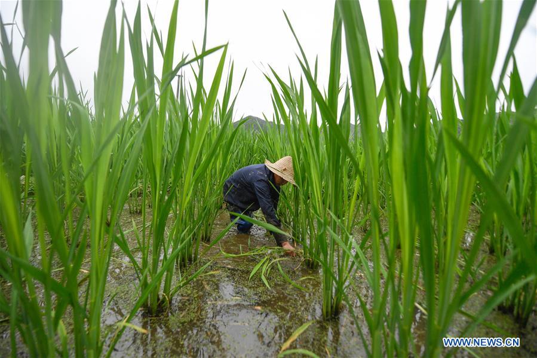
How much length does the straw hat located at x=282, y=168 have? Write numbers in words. Thirty-four centimetres.
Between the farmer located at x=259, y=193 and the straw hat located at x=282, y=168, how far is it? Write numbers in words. Forty-two centimetres.
